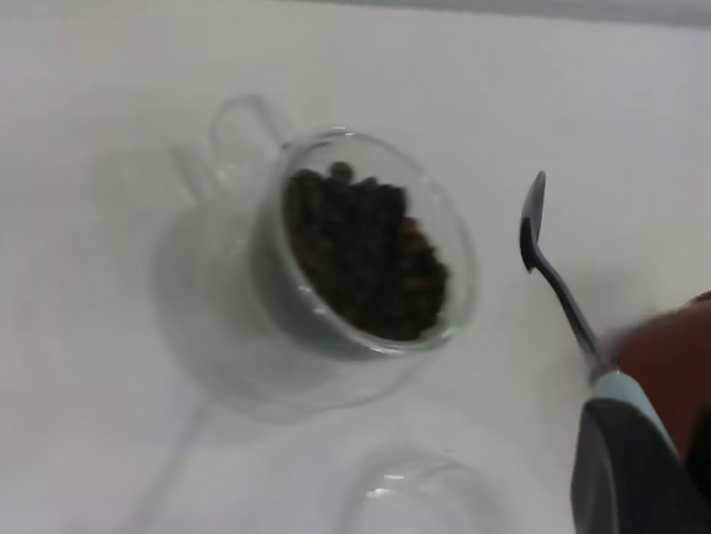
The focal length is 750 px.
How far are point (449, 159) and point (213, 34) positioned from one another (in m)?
0.150

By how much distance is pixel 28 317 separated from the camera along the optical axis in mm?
262

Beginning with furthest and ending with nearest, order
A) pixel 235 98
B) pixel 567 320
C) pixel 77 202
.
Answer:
pixel 567 320, pixel 235 98, pixel 77 202

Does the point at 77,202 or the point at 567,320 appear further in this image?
the point at 567,320

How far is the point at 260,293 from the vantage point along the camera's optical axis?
0.318m

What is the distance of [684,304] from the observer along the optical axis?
52.6 centimetres

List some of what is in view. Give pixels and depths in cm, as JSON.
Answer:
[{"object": "coffee cup", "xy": [359, 256], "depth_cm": 26.7}, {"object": "blue spoon", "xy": [559, 282], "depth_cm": 45.1}]

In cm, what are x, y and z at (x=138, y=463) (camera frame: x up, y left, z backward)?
(-6.8, 7.5, -26.2)

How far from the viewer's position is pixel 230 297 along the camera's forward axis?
31.2 cm

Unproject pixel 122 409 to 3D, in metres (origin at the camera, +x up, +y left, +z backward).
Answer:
(-0.050, 0.082, -0.267)

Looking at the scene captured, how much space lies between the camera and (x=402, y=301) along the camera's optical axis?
0.268 meters

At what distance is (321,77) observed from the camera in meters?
0.404

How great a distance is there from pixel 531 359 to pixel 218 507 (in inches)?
7.89

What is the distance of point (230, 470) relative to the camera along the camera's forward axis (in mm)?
280

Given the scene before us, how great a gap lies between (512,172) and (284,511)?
0.893 feet

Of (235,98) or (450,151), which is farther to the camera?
(450,151)

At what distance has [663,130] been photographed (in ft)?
2.071

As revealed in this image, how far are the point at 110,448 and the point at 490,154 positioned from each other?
29.7 cm
